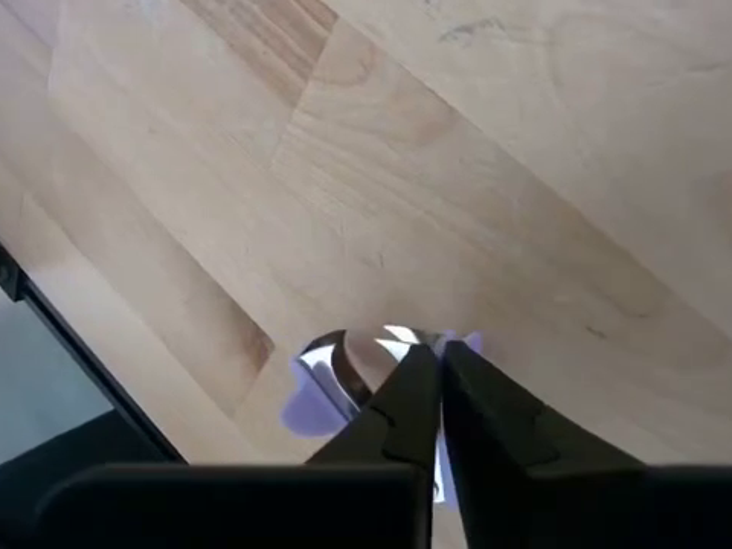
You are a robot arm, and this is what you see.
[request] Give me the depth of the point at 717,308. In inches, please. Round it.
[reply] 4 inches.
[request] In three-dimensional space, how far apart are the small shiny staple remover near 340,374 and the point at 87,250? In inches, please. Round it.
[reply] 5 inches.
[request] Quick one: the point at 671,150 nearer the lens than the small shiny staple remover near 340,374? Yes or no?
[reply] Yes.
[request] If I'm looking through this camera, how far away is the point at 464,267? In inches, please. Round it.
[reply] 5 inches.
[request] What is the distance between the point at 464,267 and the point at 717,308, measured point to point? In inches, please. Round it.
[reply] 2 inches.
